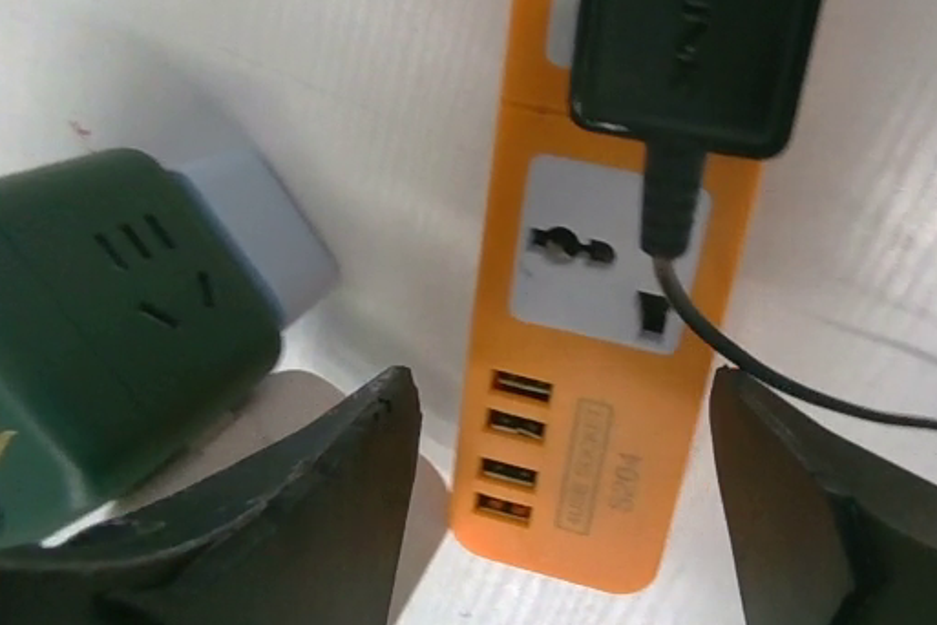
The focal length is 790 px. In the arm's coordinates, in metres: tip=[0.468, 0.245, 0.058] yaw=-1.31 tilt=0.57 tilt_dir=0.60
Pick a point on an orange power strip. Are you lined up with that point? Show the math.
Orange power strip: pixel (590, 368)
Spot straight below the gripper: (574, 364)
Error right in the image: about 0.003 m
Error up in the image: about -0.001 m
Image right, in the arm's axes = (cos(yaw), sin(yaw)) = (cos(-1.31), sin(-1.31)) = (0.258, -0.966)
Image up, in the arm's axes = (-sin(yaw), cos(yaw)) = (0.966, 0.258)
Move = error right * image right + error up * image up = 0.003 * (0.258, -0.966) + (-0.001) * (0.966, 0.258) = (0.000, -0.003) m
Target = tip + move = (0.468, 0.245) + (0.000, -0.003) = (0.468, 0.242) m
Length of the move = sqrt(0.000^2 + (-0.003)^2) = 0.003 m
Lined up (within 0.02 m)? 0.003 < 0.02, so yes
